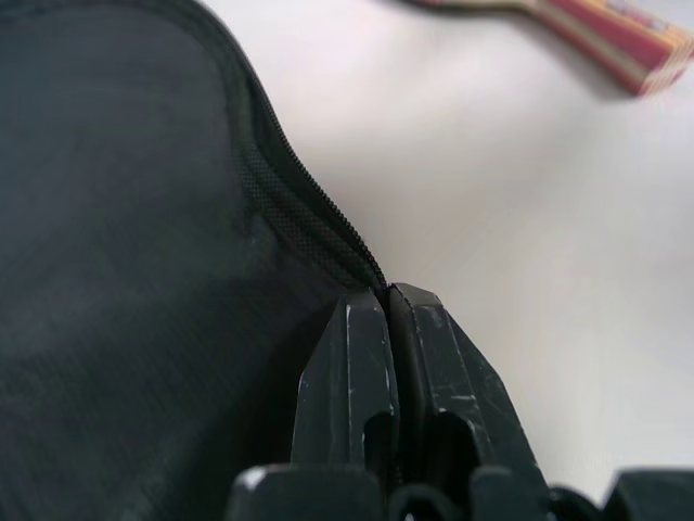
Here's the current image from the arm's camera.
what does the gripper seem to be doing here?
it seems to be gripping the zippered edge of a black fabric case, maybe to open or close it.
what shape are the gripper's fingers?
they're angular and taper towards blunt tips.
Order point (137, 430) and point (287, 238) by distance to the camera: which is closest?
Point (137, 430)
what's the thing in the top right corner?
a red and tan handle
